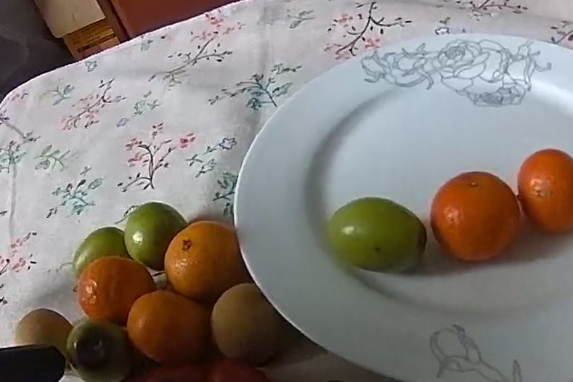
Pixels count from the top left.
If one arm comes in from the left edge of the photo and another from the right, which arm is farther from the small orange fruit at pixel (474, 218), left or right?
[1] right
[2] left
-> 2
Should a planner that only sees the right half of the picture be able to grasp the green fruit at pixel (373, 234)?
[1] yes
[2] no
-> 1
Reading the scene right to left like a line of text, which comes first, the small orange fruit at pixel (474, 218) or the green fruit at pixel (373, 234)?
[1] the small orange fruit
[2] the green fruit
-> 1
